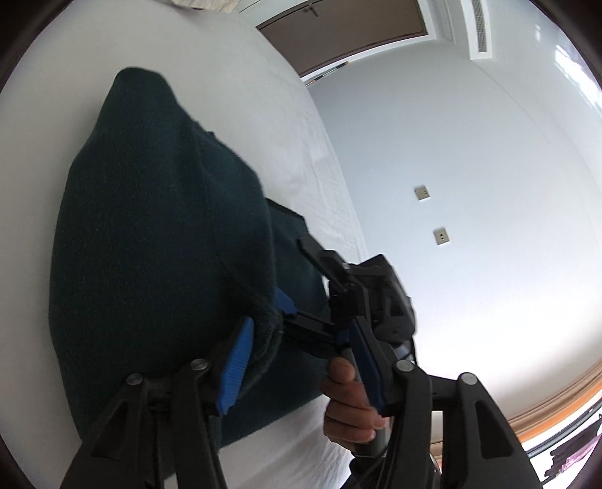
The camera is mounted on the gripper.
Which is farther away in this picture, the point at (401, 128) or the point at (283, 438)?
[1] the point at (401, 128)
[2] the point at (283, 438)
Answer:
1
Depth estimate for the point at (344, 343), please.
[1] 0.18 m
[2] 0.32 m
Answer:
1
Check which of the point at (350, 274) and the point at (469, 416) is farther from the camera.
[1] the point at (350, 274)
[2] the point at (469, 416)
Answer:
1
